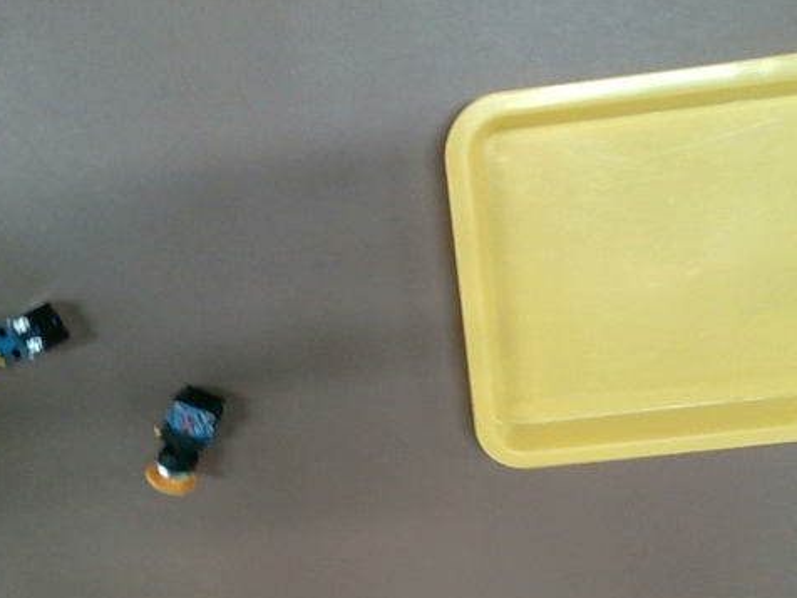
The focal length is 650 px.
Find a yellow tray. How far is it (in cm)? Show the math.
Location: (687, 263)
Endpoints: (703, 68), (746, 446)
Apparent size = sqrt((746 - 703)^2 + (446 - 68)^2) = 380 px
Real size ≈ 26.6 cm
Depth = focal length * real size / apparent size = 650 * 26.6 / 380 = 45.5 cm
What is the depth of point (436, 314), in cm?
47.6
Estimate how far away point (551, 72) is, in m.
0.406
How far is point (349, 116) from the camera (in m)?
0.419
